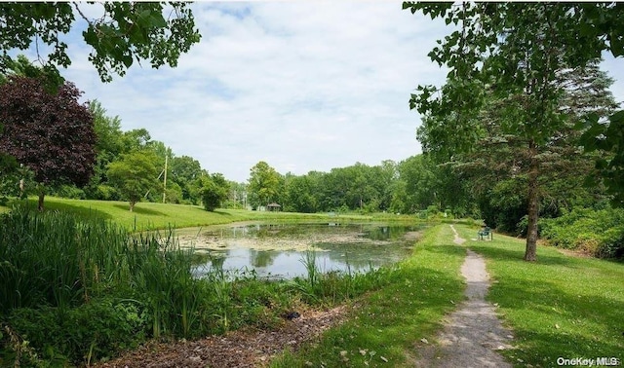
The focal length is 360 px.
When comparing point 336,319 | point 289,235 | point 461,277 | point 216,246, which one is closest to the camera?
point 336,319

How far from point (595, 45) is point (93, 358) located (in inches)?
278

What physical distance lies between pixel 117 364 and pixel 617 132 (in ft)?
17.0

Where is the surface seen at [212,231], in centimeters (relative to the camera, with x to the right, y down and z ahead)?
(-747, 353, 2697)

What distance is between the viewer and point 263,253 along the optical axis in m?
16.2

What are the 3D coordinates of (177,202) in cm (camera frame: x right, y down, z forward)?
(-2188, 310, 5891)

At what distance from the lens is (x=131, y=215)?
26.0 m

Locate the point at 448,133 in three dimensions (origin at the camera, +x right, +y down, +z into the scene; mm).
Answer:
(1800, -665, 4777)

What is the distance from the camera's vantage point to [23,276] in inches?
179

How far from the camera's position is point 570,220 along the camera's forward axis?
2034 centimetres

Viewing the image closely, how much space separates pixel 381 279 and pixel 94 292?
617 cm

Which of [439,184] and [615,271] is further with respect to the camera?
[439,184]

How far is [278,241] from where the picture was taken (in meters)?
20.8

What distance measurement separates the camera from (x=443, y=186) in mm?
43688

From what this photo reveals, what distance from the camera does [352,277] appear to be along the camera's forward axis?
887 centimetres

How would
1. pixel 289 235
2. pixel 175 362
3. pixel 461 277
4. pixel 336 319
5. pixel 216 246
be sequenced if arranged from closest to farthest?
pixel 175 362 → pixel 336 319 → pixel 461 277 → pixel 216 246 → pixel 289 235

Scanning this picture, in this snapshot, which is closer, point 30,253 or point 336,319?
point 30,253

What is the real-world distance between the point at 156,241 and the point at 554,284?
9.21 metres

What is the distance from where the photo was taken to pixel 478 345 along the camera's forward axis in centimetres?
503

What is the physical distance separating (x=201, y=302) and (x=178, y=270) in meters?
0.65

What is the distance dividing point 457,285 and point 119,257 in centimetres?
745

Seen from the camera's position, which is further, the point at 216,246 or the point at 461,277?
the point at 216,246

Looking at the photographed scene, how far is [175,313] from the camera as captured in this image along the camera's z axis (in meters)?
5.25
